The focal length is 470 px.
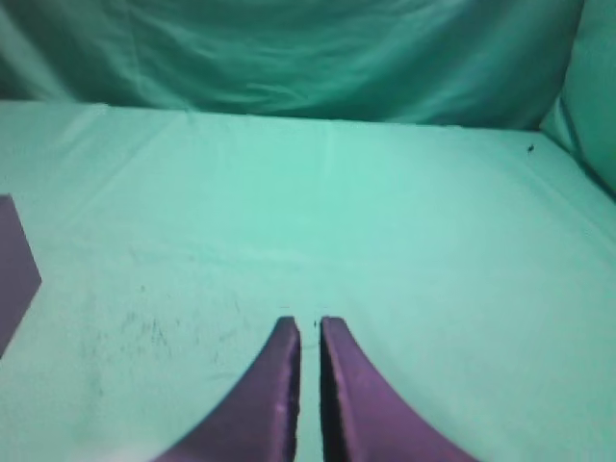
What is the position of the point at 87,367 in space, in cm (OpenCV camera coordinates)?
(-14.2, 9.8, 30.2)

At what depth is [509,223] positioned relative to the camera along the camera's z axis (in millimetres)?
464

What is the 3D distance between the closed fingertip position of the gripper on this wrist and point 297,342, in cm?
2.2

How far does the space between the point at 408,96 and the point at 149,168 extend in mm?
389

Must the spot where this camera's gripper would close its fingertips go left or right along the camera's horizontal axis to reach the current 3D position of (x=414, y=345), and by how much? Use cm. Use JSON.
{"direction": "right", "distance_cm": 7.2}

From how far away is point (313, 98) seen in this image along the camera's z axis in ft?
2.37

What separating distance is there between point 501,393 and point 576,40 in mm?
547

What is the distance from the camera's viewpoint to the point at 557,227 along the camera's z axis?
462 mm

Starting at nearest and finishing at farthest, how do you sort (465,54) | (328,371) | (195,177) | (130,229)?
1. (328,371)
2. (130,229)
3. (195,177)
4. (465,54)

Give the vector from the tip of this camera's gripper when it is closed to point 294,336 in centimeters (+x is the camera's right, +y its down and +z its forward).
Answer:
(-0.2, 0.1, -1.9)

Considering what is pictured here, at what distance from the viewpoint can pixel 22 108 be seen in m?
0.75

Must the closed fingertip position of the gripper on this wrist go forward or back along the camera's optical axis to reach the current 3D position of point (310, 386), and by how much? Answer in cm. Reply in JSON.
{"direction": "forward", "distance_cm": 17.0}

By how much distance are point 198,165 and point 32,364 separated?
1.021 feet

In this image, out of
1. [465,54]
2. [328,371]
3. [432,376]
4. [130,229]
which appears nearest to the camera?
[328,371]

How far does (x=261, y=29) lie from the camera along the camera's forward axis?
2.206 ft

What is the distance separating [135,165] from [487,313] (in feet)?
1.39

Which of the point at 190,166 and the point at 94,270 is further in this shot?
the point at 190,166

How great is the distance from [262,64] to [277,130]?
10.7 centimetres

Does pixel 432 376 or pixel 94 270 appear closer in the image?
pixel 432 376

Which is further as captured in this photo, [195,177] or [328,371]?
[195,177]

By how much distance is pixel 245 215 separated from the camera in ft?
1.53

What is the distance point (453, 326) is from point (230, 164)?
339 mm

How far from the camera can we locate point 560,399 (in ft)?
0.94

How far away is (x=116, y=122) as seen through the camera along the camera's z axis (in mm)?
696

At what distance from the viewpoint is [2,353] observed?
12.19 inches

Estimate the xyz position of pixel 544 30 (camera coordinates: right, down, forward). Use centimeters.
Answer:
(31.6, -24.7, 64.3)

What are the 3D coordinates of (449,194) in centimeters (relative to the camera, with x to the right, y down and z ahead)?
(15.1, -2.0, 51.3)
